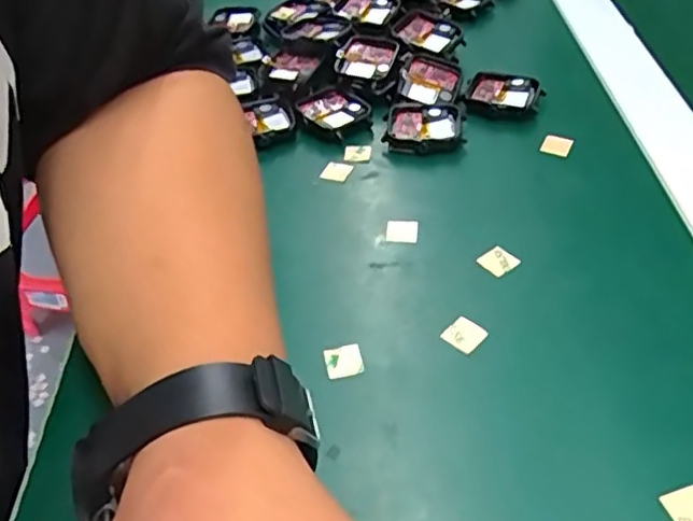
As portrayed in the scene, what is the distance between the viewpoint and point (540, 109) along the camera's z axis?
409 millimetres

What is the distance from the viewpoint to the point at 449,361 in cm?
28.8

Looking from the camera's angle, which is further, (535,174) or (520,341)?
(535,174)

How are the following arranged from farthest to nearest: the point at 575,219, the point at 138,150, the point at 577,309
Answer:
1. the point at 575,219
2. the point at 577,309
3. the point at 138,150

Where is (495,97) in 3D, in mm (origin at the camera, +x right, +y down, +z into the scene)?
(92, -101, 412)

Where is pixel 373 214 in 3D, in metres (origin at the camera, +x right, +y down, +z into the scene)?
(0.015, -0.025, 0.357)

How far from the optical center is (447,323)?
0.987 feet

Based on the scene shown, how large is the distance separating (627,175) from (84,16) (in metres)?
0.28

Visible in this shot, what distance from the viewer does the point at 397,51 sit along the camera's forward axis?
43.8 centimetres

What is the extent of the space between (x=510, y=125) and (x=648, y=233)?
0.384ft

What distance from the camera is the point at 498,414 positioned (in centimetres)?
26.7

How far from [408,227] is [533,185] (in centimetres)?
7.9

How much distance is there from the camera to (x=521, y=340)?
0.29 metres

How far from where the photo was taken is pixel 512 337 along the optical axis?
11.51 inches

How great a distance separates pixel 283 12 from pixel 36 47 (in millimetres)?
281

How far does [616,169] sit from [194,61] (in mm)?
231

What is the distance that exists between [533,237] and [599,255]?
3.3cm

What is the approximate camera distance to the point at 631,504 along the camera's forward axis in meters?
0.24

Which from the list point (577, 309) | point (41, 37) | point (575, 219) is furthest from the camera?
point (575, 219)

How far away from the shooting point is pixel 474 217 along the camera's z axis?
13.84 inches

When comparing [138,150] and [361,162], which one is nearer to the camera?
[138,150]

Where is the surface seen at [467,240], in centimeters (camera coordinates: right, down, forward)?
(6.2, -1.0, 33.8)

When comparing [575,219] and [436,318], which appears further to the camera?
[575,219]
